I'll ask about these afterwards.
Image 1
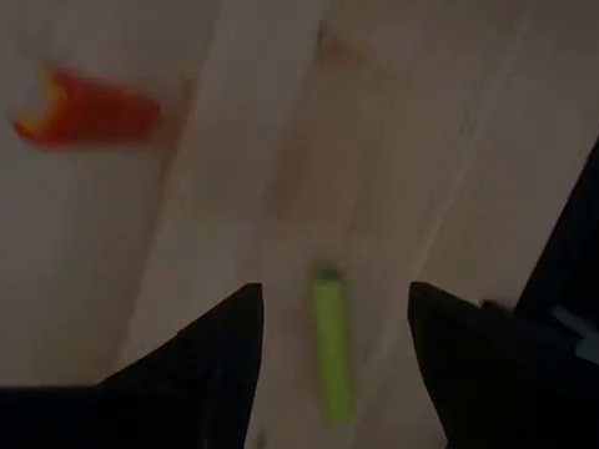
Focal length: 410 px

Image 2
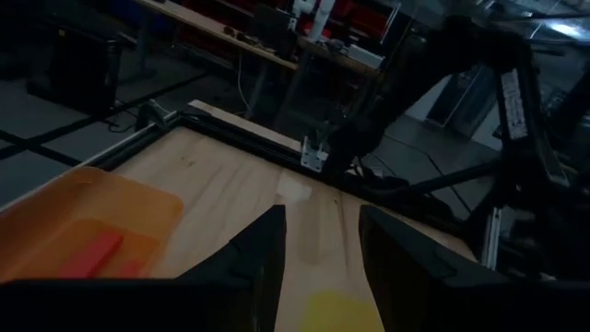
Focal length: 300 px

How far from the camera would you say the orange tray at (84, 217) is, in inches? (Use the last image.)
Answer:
~14 inches.
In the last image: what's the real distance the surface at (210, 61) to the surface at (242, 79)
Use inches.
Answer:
~34 inches.
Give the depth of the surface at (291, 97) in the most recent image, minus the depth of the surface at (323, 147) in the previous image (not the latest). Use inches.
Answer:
102 inches.
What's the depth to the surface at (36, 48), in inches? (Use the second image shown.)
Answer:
~81 inches.
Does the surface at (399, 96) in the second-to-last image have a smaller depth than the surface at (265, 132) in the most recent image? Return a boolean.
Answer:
True
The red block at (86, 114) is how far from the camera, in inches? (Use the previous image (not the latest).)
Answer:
~5 inches.
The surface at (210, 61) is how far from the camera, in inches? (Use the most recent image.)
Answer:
~143 inches.
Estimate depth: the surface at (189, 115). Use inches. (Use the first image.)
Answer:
~8 inches.
